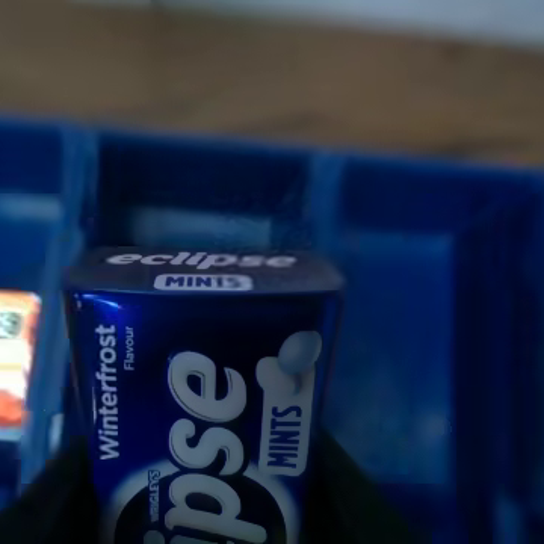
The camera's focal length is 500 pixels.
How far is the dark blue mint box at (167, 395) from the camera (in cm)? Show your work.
Actual size ≈ 3.4 cm
Edge pixels: (77, 395), (322, 395)
Size in pixels = 322 - 77 = 245 px
Distance from the camera = focal length * actual size / size in pixels = 500 * 3.4 / 245 = 6.9 cm
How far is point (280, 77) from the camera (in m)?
0.321
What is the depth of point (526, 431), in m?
0.208
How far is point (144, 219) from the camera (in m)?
0.290
